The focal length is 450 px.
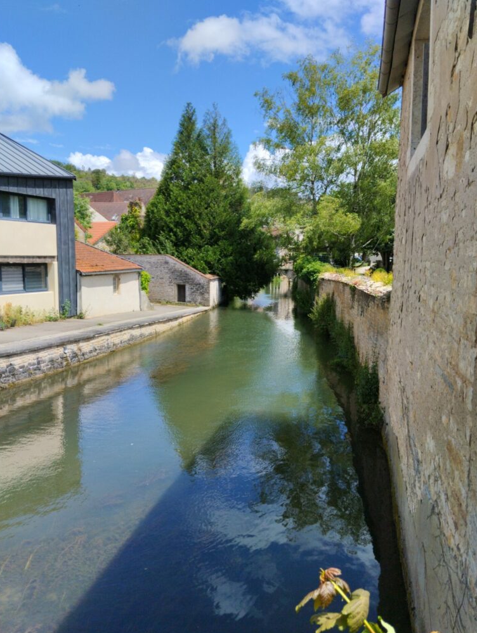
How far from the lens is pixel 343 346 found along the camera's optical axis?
44.6ft

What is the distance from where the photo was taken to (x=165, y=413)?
9.68 metres

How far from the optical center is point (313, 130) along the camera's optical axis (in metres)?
24.0

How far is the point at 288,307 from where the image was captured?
3042 cm

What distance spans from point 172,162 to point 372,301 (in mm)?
24071

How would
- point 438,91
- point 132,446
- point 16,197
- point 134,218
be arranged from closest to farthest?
1. point 438,91
2. point 132,446
3. point 16,197
4. point 134,218

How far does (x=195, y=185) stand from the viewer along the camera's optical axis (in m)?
29.1

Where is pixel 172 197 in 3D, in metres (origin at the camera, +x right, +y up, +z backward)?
(-4.34, 7.81, -29.24)

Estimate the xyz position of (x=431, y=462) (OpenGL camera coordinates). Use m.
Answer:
(1.45, -1.10, -3.36)

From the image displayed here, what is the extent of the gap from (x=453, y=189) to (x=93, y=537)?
5317 mm

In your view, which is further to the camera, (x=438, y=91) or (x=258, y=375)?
(x=258, y=375)

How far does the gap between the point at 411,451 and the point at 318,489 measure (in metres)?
2.46

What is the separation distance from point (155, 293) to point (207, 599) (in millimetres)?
24149

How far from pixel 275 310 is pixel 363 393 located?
20.1m

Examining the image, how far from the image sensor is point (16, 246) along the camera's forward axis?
1496 cm

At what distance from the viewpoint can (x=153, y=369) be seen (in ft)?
44.2

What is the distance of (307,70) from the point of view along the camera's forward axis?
23297mm

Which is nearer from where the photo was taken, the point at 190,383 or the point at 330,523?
the point at 330,523

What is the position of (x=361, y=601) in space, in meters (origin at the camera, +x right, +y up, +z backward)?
(0.48, -1.12, -1.77)

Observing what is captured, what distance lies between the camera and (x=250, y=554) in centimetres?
511

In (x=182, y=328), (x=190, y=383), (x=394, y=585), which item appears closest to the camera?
(x=394, y=585)

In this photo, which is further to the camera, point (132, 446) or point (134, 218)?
point (134, 218)

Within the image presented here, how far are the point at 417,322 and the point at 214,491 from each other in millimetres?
3828
